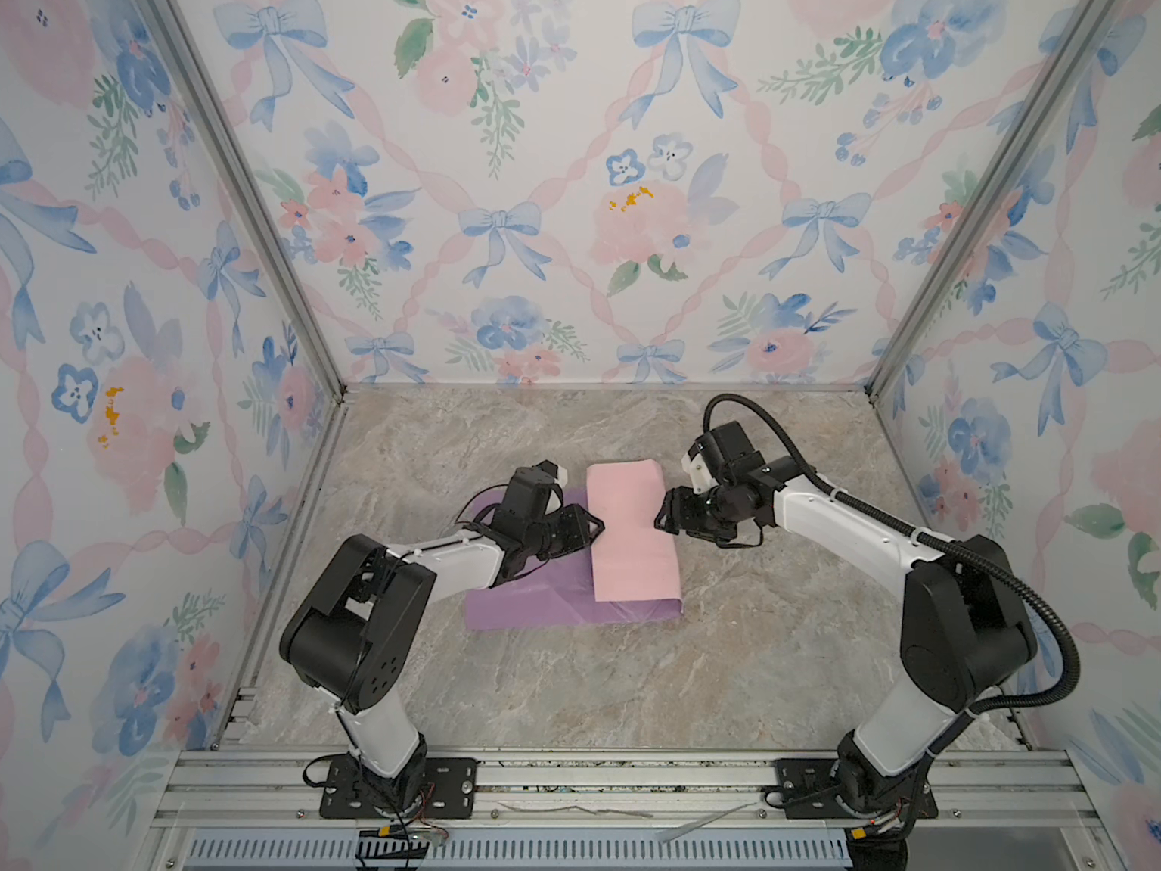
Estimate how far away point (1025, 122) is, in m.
0.84
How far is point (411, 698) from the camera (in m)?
0.83
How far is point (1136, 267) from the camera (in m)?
0.70
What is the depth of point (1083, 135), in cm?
78.3
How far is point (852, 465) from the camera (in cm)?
112.5
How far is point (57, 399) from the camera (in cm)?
57.8
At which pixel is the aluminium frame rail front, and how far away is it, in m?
(523, 790), 0.770 m
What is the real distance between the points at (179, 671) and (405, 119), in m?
0.86
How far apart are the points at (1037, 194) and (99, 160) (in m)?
1.27
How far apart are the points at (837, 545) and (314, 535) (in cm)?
86.2
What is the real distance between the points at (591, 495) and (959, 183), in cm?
80.4
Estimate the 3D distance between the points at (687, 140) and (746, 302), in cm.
34.9
